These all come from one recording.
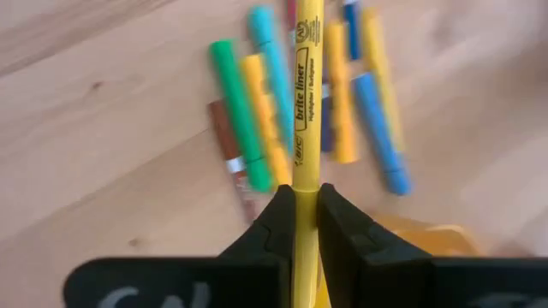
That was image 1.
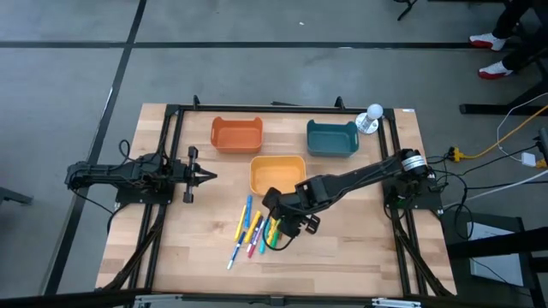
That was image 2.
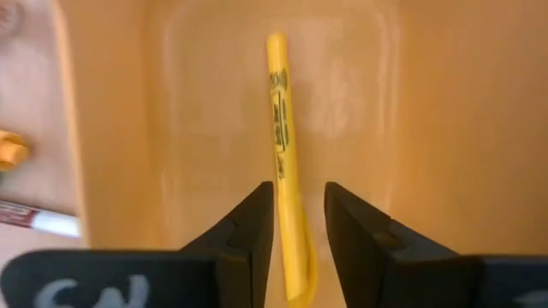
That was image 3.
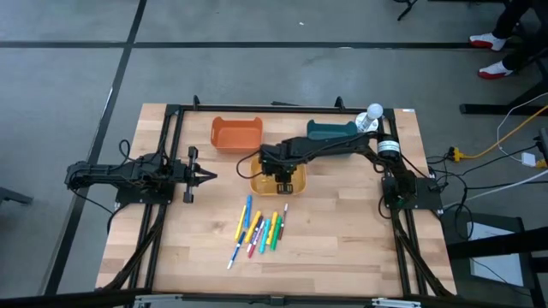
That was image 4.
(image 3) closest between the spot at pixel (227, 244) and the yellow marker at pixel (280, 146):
spot at pixel (227, 244)
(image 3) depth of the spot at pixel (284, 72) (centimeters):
12.7
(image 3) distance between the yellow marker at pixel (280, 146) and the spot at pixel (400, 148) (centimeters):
6.4
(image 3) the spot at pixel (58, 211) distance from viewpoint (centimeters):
14.8
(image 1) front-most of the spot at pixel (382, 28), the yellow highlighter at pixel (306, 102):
yellow highlighter at pixel (306, 102)
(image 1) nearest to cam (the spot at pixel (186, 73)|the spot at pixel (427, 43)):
spot at pixel (186, 73)
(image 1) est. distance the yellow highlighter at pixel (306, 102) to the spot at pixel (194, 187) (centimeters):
15.2
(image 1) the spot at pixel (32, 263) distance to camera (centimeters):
19.2
